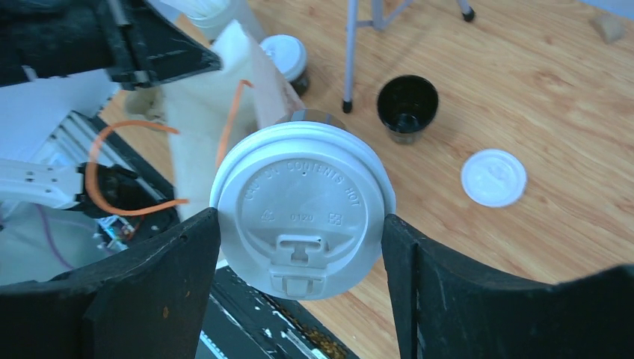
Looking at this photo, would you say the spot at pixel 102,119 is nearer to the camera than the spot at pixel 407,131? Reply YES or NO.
NO
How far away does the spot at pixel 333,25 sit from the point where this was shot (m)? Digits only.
0.653
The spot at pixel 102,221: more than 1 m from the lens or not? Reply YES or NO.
NO
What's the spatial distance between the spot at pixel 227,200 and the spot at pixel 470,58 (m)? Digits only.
0.581
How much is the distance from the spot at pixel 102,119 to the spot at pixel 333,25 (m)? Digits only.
0.566
